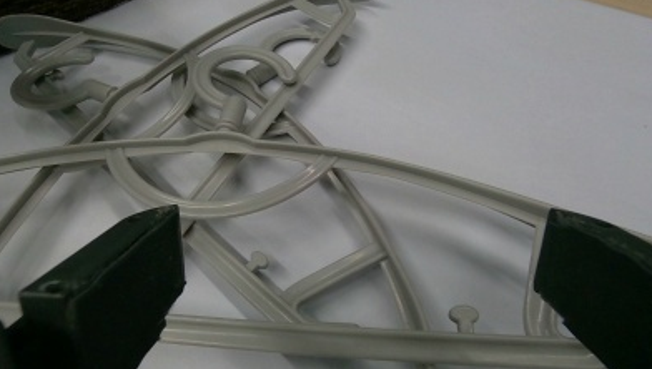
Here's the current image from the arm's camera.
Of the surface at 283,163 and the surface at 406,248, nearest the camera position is the surface at 406,248.
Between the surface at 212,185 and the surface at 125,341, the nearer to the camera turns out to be the surface at 125,341.
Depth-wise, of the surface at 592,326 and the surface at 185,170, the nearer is the surface at 592,326.
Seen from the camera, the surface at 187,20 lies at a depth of 13.0 in.
